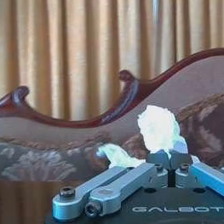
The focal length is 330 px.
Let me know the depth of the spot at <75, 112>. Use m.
The spot at <75, 112> sits about 2.347 meters away.

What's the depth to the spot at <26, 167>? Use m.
1.558 meters.

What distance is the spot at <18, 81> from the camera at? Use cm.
Depth: 242.0 centimeters.

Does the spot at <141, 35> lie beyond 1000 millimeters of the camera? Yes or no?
yes

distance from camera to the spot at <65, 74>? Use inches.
92.0 inches from the camera.

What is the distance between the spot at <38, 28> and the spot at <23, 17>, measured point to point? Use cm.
Straight line: 13.5 centimeters.

